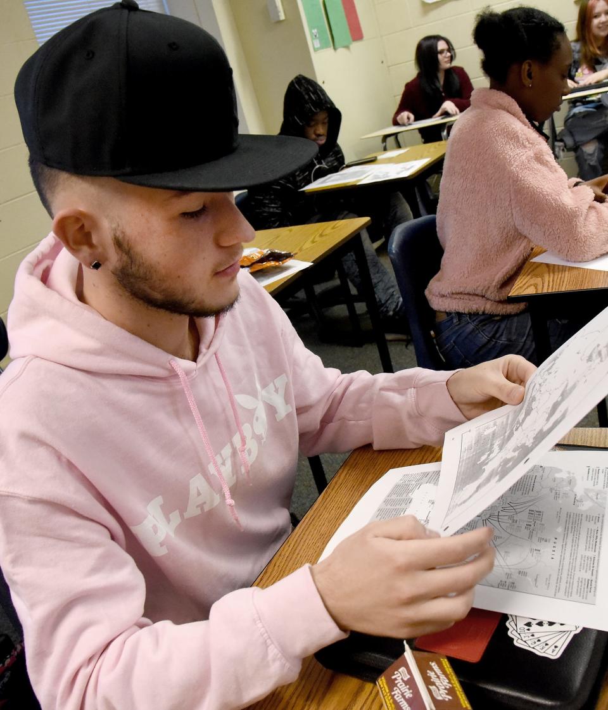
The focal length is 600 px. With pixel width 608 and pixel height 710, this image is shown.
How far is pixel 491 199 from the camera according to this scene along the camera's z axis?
1553mm

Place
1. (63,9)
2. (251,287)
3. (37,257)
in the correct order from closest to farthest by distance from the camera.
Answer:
(37,257) < (251,287) < (63,9)

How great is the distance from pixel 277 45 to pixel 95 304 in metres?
4.37

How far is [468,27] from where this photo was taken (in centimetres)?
530

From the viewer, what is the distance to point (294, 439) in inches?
39.2

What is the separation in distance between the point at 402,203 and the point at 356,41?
2298mm

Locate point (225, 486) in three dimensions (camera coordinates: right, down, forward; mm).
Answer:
(-109, 181, 833)

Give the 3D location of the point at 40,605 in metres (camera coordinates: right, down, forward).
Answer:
(-0.25, 0.24, 0.58)

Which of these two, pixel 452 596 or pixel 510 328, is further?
pixel 510 328

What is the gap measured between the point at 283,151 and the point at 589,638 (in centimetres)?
60

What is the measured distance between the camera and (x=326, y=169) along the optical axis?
12.5 ft

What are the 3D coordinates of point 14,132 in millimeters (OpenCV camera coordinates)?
(-1319, -1017, 2754)

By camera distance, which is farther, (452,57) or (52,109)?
(452,57)

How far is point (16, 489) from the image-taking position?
23.8 inches

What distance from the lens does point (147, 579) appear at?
78 centimetres

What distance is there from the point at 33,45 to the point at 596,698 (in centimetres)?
338

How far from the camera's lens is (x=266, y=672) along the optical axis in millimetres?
571

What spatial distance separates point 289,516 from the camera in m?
1.05

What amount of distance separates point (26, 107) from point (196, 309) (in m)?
0.29

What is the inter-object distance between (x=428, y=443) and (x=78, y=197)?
589 mm

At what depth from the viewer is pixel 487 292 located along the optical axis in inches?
64.1

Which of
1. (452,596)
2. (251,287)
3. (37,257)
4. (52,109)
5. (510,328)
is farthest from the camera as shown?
(510,328)

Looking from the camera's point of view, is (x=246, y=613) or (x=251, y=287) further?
(x=251, y=287)
